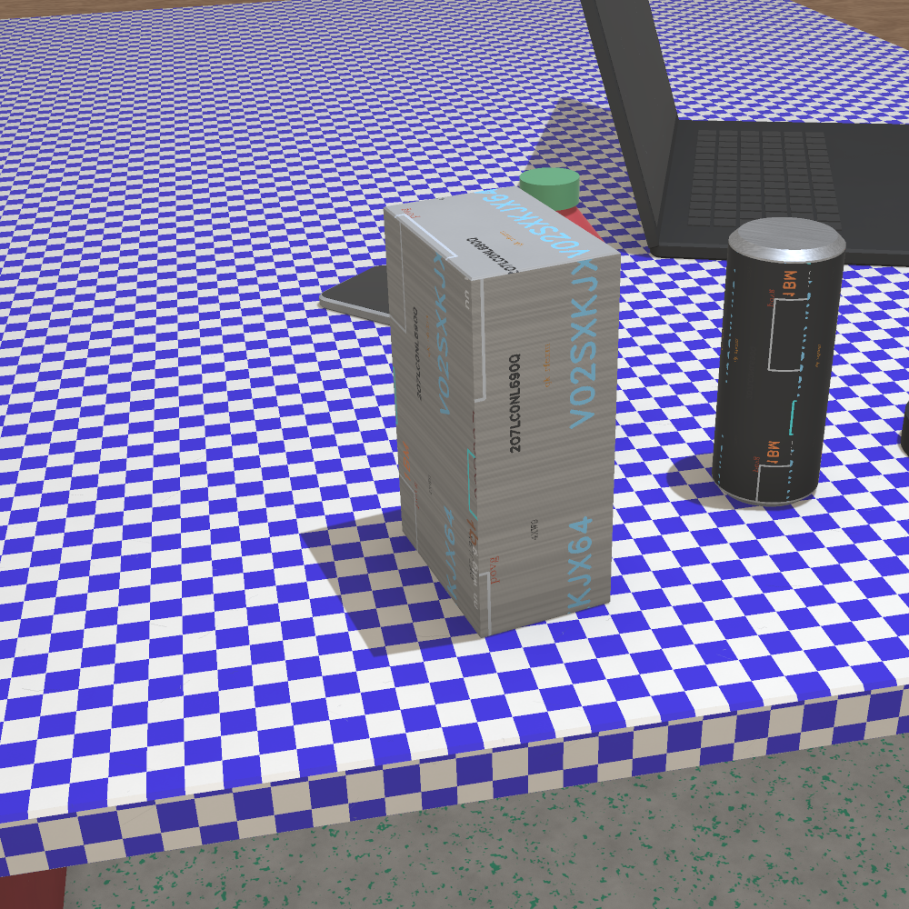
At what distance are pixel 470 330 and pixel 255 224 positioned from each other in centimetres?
59.8

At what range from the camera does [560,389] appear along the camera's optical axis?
0.53 metres

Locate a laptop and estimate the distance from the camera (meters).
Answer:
(742, 159), 1.127 meters

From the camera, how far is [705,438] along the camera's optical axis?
720 mm

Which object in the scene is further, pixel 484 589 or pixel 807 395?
pixel 807 395

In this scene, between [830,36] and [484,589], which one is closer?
[484,589]

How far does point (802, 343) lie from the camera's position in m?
0.61

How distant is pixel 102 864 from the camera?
165.4cm

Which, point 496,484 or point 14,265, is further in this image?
point 14,265

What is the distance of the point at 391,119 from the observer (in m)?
1.33

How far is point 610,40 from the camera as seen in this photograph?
92.3 cm

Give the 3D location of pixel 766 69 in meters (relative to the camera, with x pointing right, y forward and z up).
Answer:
(0.346, 1.466, 0.427)

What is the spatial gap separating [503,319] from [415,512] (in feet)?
0.47

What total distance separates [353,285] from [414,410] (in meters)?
0.34

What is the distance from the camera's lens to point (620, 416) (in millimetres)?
746

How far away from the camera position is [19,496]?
0.69 m

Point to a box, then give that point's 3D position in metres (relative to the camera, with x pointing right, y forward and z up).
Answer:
(504, 402), at (0.020, 0.519, 0.020)

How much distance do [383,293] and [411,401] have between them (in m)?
0.32

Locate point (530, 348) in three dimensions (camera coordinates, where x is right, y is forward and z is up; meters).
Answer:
(0.029, 0.512, 0.041)
